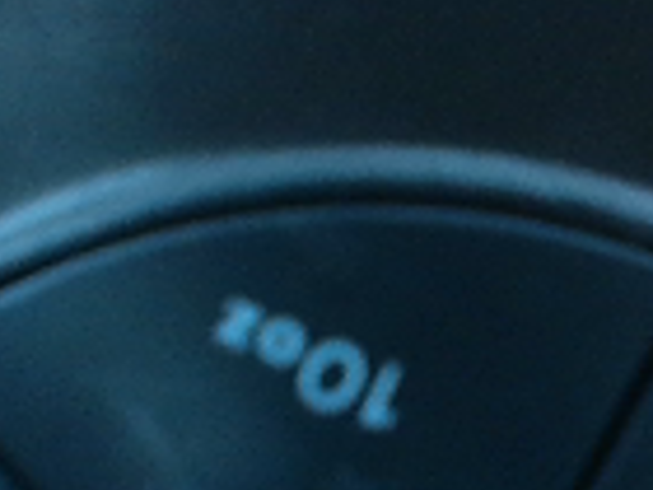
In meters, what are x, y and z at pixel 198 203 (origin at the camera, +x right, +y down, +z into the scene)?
(-0.005, -0.002, 0.057)

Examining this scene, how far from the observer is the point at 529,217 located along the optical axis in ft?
0.187

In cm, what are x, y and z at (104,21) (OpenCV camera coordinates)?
(-0.9, -0.9, 5.5)

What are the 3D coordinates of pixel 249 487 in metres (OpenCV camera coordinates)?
(-0.003, 0.010, 0.060)

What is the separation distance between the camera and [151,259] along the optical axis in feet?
0.188

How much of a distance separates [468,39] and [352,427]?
1.7 cm

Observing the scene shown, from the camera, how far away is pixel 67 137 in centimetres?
5.7

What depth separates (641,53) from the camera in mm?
56

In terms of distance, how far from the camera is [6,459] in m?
0.060

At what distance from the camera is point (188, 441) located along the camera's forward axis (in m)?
0.060

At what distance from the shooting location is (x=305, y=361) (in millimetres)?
59

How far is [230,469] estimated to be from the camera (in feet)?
0.197

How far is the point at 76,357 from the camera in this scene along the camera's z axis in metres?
0.059
